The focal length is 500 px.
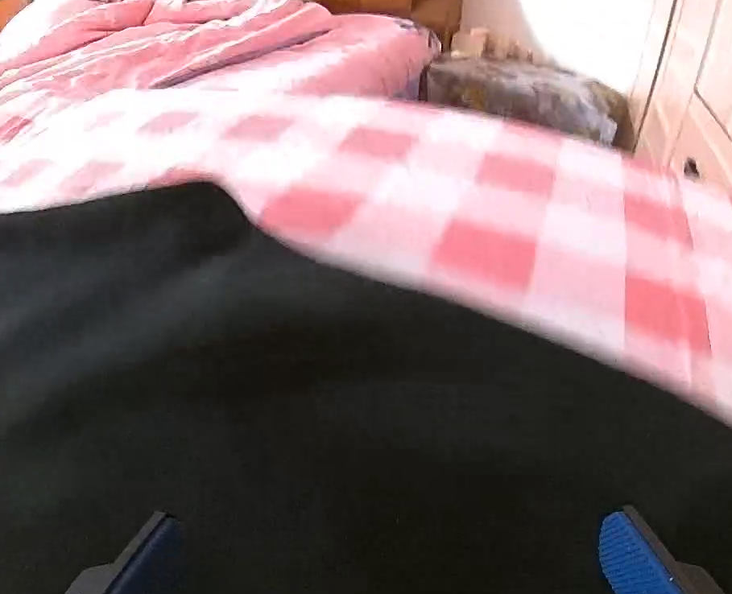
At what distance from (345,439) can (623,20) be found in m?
1.740

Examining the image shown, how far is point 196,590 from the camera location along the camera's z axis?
147mm

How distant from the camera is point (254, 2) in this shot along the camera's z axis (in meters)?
1.327

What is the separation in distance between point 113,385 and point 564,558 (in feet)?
0.687

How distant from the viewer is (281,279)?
9.66 inches

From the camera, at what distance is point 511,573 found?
145 mm

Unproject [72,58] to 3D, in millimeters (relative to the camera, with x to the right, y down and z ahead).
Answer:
(-768, -663, 1044)

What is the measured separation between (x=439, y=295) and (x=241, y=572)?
155 millimetres

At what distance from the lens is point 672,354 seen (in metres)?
0.241

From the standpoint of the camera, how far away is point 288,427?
19.7 centimetres

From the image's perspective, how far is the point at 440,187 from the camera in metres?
0.357

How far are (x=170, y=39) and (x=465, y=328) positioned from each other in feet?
3.937

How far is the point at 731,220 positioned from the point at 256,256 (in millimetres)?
399

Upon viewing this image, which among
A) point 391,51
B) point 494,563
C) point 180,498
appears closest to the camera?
point 494,563

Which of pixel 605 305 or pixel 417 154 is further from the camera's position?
pixel 417 154

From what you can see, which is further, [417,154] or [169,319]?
[417,154]

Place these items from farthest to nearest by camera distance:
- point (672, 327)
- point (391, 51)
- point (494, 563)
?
point (391, 51) → point (672, 327) → point (494, 563)

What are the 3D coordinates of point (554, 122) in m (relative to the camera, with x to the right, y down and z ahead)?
(0.519, -0.512, 1.286)

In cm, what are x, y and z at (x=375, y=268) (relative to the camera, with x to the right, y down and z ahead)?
(0.5, -1.7, 28.7)

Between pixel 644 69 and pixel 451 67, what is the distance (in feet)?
1.929

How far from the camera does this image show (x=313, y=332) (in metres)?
0.227

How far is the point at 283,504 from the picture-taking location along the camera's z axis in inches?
6.79

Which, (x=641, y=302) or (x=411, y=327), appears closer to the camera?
(x=411, y=327)
